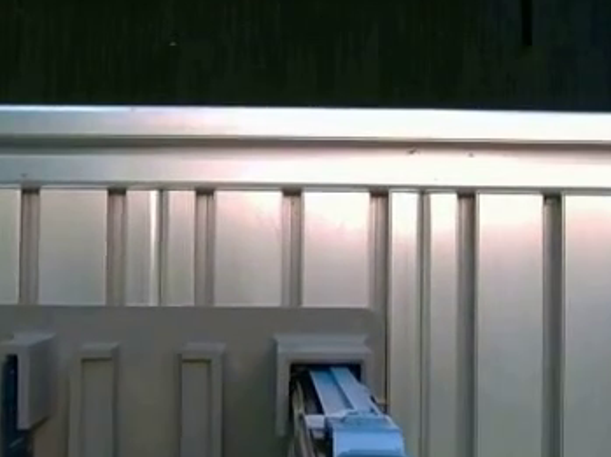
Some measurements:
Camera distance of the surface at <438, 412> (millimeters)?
311 mm
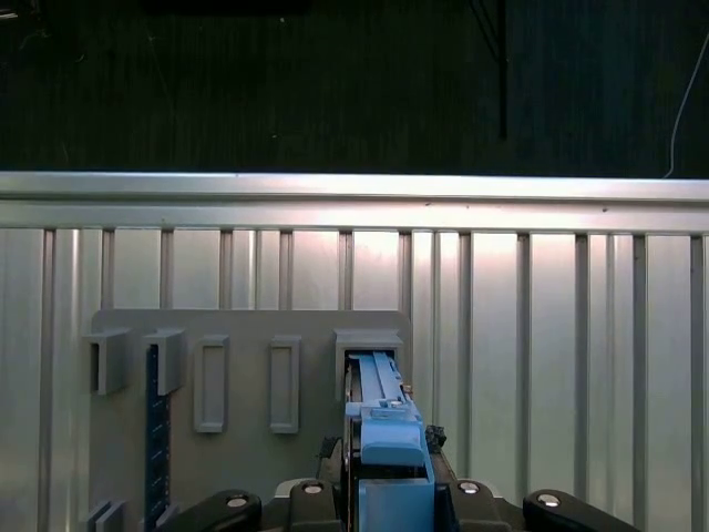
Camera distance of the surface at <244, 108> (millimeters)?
1095 mm
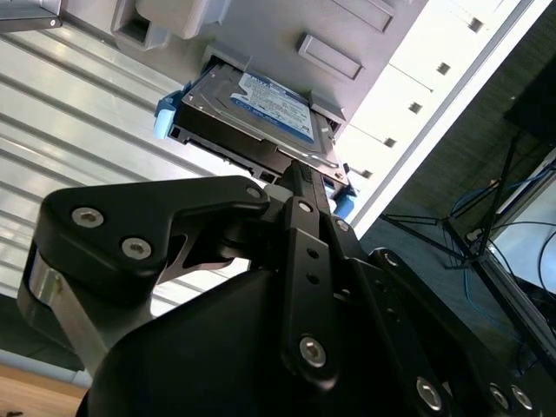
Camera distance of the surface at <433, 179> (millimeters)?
1248 mm
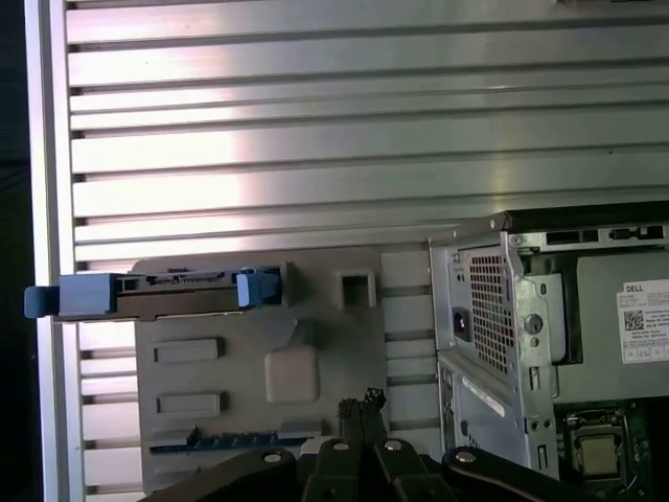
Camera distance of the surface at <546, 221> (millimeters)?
203 mm
